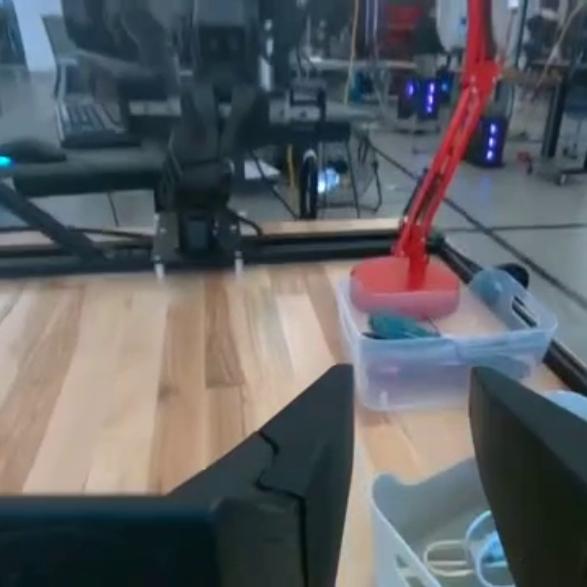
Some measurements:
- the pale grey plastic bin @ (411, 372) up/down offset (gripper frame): 17.1 cm down
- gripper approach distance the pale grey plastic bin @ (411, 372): 31.7 cm
